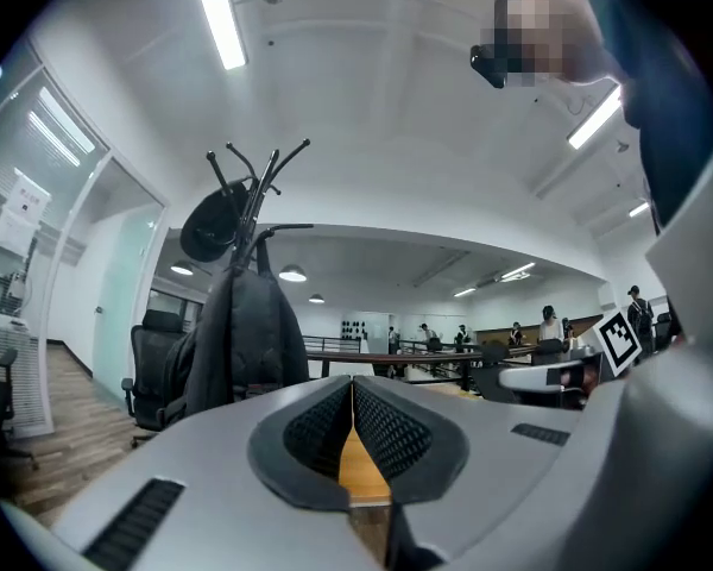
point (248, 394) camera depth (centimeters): 22.5
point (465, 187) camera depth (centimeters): 199.4
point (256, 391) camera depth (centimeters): 23.4
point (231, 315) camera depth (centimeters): 25.3
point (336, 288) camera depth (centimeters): 502.8
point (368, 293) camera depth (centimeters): 505.0
